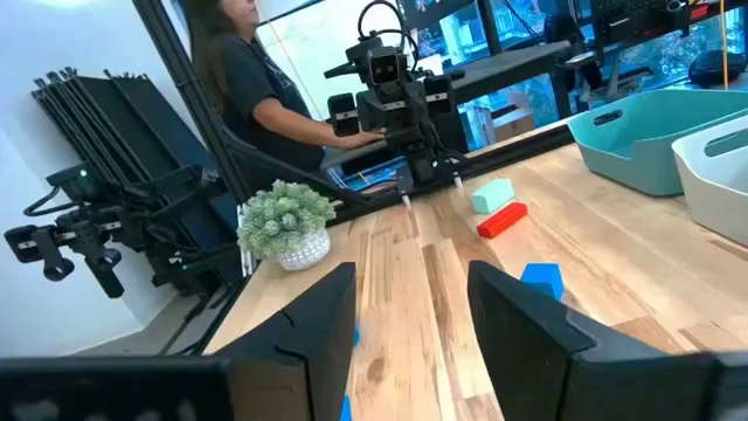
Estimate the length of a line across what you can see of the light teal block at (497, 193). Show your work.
Actual size ≈ 6.8 cm
Edge pixels: (474, 209), (512, 183)
Size in the image = √((512 − 474)² + (209 − 183)²) = 46 px
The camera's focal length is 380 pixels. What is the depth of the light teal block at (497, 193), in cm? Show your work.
Distance = focal length × actual size ÷ size in the image = 380 × 6.8 ÷ 46 = 56.2 cm
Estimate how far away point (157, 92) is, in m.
2.59
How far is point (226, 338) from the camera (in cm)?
51.4
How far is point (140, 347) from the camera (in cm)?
201.5
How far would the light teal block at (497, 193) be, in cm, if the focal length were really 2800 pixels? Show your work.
Distance = focal length × actual size ÷ size in the image = 2800 × 6.8 ÷ 46 = 413.9 cm
